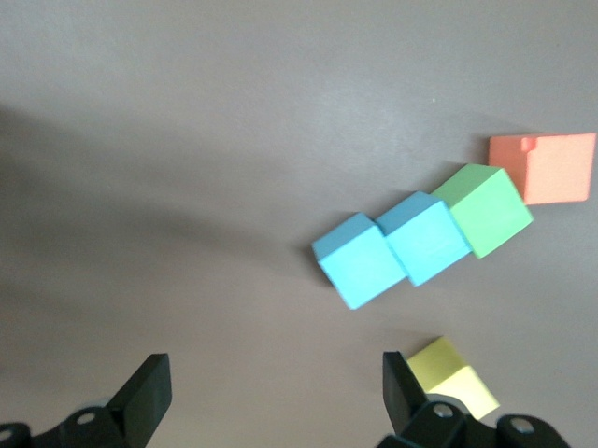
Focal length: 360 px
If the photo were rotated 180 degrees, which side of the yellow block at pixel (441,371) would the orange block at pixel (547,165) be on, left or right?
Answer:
left
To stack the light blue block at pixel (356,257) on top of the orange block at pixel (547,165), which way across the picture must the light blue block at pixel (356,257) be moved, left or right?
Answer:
right
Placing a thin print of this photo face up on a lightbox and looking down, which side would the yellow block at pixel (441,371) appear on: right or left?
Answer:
right
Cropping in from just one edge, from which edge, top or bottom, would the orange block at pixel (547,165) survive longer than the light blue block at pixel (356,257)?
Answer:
bottom
